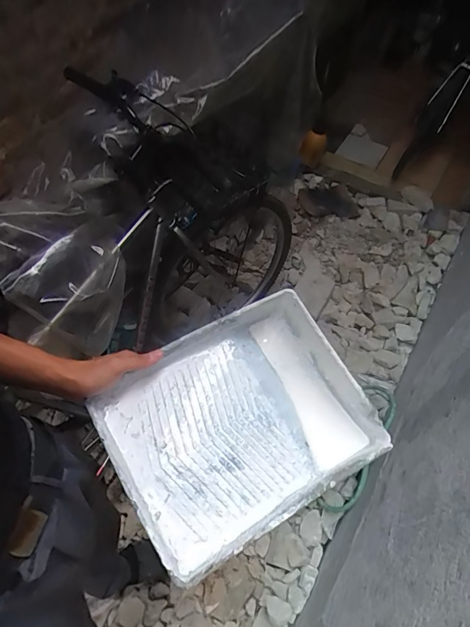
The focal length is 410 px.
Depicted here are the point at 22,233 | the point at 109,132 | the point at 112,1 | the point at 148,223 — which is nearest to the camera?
the point at 22,233

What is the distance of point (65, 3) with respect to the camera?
103.0 centimetres

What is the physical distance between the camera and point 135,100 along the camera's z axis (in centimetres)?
104.0

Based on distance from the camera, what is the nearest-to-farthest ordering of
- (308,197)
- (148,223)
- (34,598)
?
(34,598) < (148,223) < (308,197)

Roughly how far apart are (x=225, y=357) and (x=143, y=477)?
0.210 metres

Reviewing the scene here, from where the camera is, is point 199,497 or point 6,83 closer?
point 199,497

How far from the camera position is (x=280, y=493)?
55.9 centimetres

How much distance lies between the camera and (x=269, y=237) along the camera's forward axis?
7.017 ft

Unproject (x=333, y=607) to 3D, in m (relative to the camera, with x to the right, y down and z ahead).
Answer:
(0.220, 0.656, 0.906)

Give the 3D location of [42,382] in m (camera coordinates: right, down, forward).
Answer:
(-0.257, 0.092, 0.542)

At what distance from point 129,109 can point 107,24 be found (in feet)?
1.608

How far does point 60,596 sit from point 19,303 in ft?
1.705

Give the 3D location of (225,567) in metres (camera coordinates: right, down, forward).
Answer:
(-0.028, 0.792, 1.265)

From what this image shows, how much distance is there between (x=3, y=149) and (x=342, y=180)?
6.073 feet

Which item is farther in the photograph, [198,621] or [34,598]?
[198,621]

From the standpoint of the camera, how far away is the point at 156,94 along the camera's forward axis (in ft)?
3.502

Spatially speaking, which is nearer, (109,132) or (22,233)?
(22,233)

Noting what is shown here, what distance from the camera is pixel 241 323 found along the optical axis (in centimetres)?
64.5

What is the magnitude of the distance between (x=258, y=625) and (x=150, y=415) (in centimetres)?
100.0

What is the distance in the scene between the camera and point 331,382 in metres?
0.658

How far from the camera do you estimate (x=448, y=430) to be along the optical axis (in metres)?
0.788

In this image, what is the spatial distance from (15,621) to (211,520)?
242 mm

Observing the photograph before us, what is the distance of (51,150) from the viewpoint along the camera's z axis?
3.369 feet
